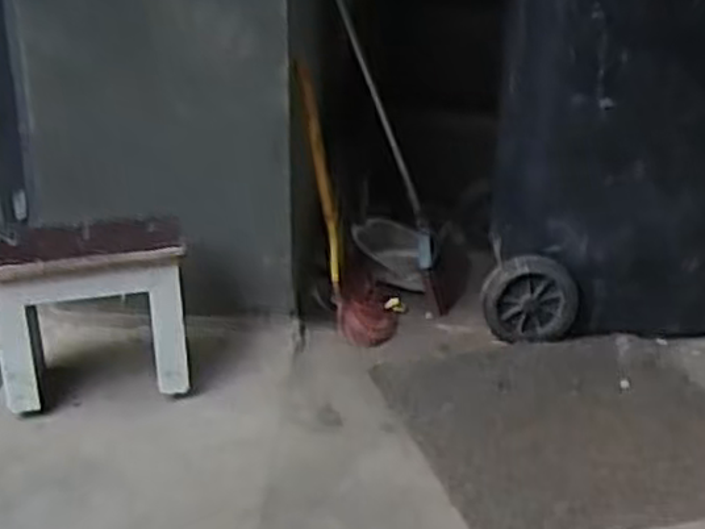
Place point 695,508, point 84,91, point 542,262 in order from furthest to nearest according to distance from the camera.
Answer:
point 542,262, point 84,91, point 695,508

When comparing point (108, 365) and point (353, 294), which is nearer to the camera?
point (108, 365)

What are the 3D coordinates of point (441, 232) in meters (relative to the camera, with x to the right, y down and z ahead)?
(0.189, -0.069, 2.007)

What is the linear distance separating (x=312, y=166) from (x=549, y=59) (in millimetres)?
446

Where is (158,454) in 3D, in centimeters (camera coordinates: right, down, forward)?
(-28.6, 28.0, 138.2)

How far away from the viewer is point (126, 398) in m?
1.480

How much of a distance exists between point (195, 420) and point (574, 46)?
0.862 meters

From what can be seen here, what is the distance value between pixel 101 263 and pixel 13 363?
0.643 ft

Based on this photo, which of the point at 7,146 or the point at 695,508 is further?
the point at 7,146

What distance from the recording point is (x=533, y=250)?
1.732 meters

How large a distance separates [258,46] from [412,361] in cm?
59.3

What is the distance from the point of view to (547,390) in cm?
158.3

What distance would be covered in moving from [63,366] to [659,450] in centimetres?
94.4

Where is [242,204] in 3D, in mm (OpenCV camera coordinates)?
(-192, -104, 1637)

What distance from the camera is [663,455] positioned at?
1377 mm

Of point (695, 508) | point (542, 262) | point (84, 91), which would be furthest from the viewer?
point (542, 262)

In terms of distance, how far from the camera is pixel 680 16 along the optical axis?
1557mm

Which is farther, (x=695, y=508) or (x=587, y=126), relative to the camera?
(x=587, y=126)

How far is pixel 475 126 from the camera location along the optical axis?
2345 millimetres

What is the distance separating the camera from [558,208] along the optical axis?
1689 mm

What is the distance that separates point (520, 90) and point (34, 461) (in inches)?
40.23

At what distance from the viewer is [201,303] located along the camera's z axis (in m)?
1.685

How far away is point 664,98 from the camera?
62.72 inches
